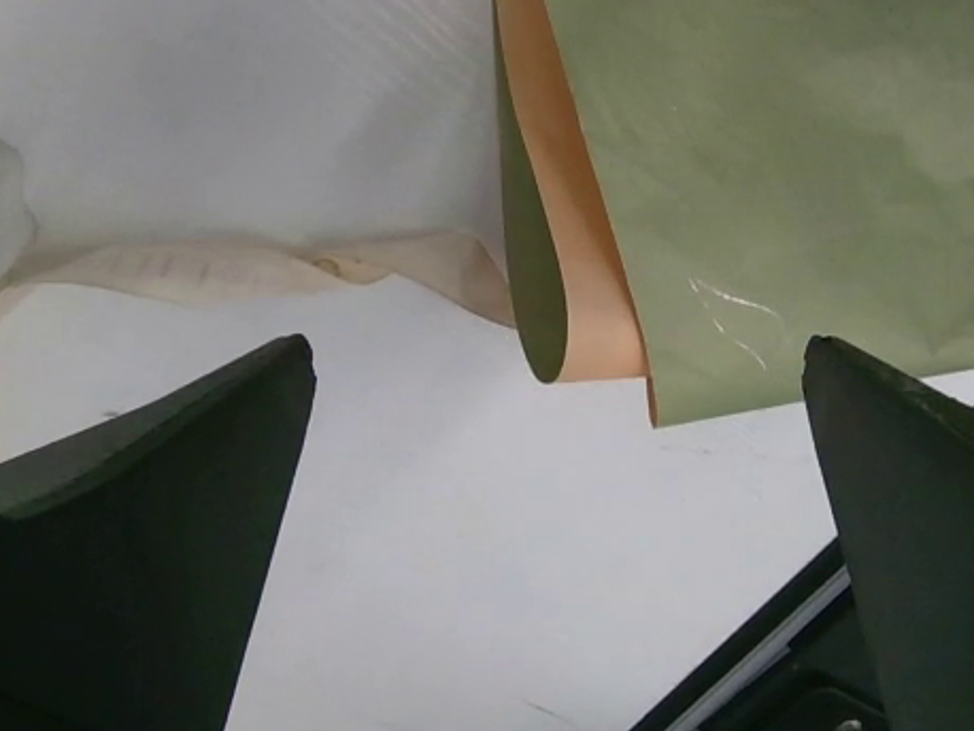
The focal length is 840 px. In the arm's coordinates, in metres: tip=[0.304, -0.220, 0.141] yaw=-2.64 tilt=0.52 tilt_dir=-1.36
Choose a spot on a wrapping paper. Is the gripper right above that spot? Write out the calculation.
Wrapping paper: pixel (892, 3)
Spot straight below the gripper: (495, 170)
Error right in the image ≈ 0.115 m
Error up in the image ≈ 0.050 m
Image right, in the arm's axes = (cos(yaw), sin(yaw)) = (cos(-2.64), sin(-2.64)) = (-0.877, -0.481)
Image up, in the arm's axes = (-sin(yaw), cos(yaw)) = (0.481, -0.877)
Move = error right * image right + error up * image up = 0.115 * (-0.877, -0.481) + 0.050 * (0.481, -0.877) = (-0.077, -0.099) m
New position = tip + move = (0.304, -0.220) + (-0.077, -0.099) = (0.227, -0.319) m
Length of the move = sqrt((-0.077)^2 + (-0.099)^2) = 0.125 m
Lined up (within 0.02 m)? 0.125 >= 0.02, so no
